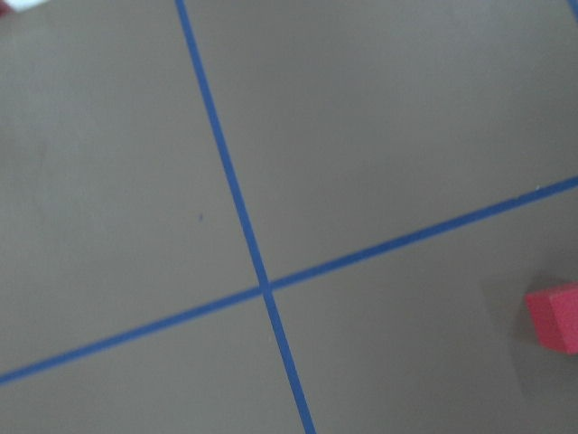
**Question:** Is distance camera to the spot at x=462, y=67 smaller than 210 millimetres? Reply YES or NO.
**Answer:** NO.

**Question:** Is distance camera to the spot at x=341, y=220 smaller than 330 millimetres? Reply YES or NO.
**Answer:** NO.

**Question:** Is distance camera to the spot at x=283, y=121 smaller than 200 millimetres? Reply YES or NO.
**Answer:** NO.

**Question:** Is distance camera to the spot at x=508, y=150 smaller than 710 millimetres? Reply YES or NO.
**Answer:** YES.

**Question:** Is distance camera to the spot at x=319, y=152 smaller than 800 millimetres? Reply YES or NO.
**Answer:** YES.

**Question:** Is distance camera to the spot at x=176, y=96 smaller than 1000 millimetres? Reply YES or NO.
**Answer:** YES.

